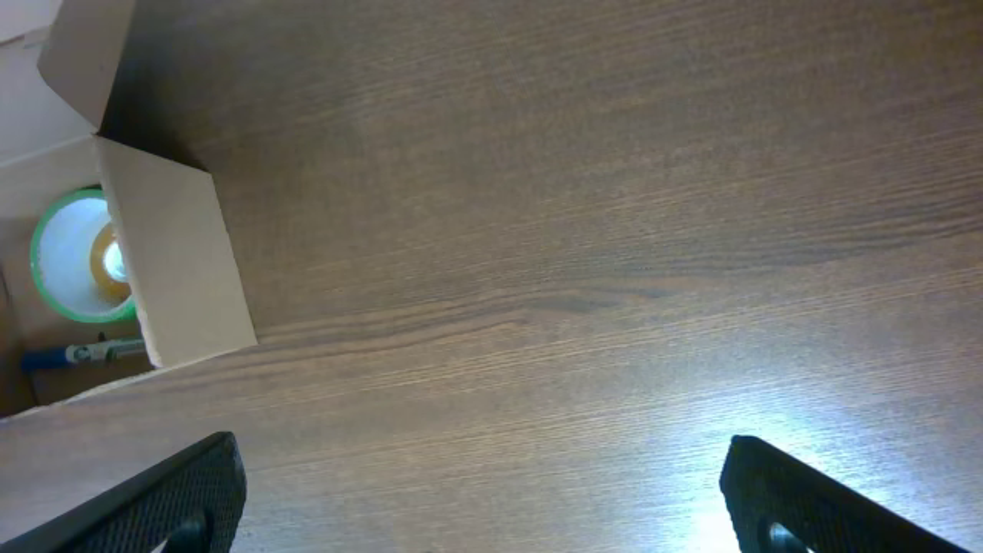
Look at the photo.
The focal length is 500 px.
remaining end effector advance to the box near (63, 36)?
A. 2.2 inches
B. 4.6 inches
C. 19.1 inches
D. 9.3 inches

D. 9.3 inches

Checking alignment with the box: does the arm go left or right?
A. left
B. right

A. left

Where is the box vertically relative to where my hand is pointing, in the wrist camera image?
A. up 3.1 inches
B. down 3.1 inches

A. up 3.1 inches

